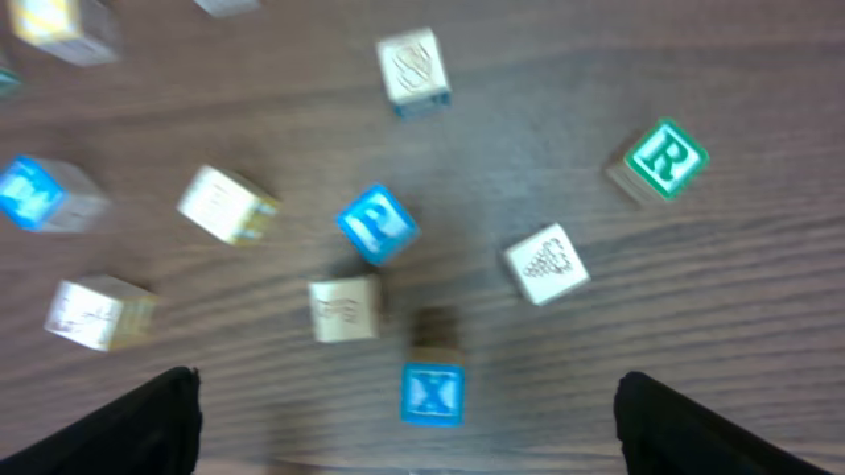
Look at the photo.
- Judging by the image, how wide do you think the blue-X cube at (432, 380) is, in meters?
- 0.030 m
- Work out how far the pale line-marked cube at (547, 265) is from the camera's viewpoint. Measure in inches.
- 8.1 in
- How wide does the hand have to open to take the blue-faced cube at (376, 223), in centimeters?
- 3.1 cm
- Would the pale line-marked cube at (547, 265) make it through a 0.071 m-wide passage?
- Yes
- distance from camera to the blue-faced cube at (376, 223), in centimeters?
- 21.1 cm
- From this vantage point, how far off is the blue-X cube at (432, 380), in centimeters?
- 21.0 cm
